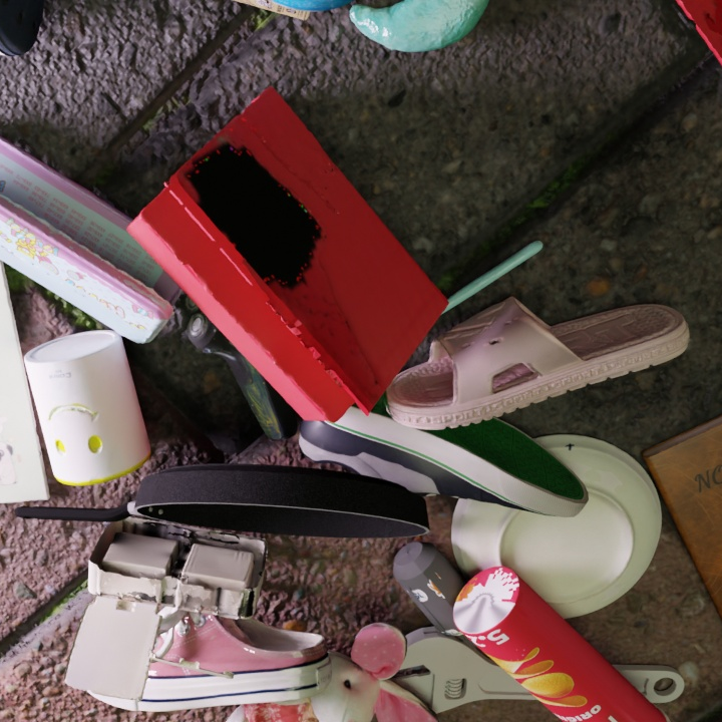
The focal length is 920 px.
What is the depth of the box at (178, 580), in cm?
74.7
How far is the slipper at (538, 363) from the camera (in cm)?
71.4
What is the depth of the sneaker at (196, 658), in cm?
80.6
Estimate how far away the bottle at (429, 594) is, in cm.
81.8
